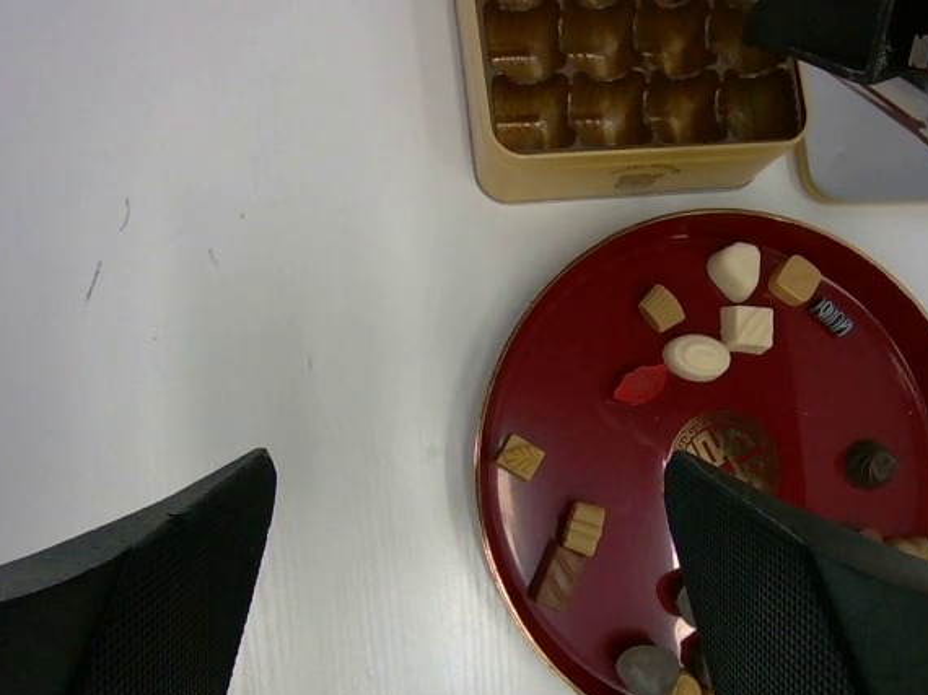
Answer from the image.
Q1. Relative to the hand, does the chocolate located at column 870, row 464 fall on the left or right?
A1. right

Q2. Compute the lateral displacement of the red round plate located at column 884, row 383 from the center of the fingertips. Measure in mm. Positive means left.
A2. -253

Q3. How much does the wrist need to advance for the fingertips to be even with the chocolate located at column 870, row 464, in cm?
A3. 12

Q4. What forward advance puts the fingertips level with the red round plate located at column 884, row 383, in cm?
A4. 17

